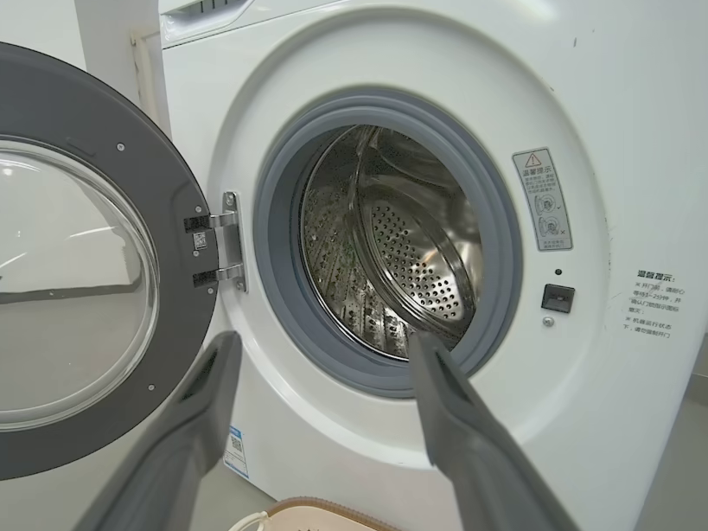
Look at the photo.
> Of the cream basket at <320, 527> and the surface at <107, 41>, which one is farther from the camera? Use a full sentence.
In terms of distance to the camera, between the surface at <107, 41> and the cream basket at <320, 527> the larger belongs to the surface at <107, 41>.
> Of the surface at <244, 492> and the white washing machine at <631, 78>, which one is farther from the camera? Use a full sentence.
In terms of distance to the camera, between the white washing machine at <631, 78> and the surface at <244, 492> the larger belongs to the surface at <244, 492>.
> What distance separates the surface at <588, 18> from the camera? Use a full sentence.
From where the picture was taken, the surface at <588, 18> is about 11.4 in away.
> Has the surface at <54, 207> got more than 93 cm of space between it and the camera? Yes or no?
no
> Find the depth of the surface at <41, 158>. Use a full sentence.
In camera coordinates, the surface at <41, 158> has a depth of 14.9 in.
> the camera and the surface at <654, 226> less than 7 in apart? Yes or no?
no
